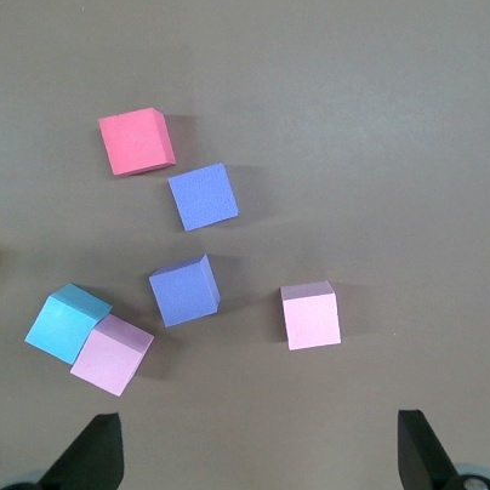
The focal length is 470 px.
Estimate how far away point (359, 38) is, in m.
0.547
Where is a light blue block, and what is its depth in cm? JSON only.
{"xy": [72, 311], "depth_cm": 52.3}
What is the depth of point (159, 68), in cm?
54.1
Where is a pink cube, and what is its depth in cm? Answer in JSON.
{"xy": [136, 137], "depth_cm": 49.6}
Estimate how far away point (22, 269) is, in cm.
57.1
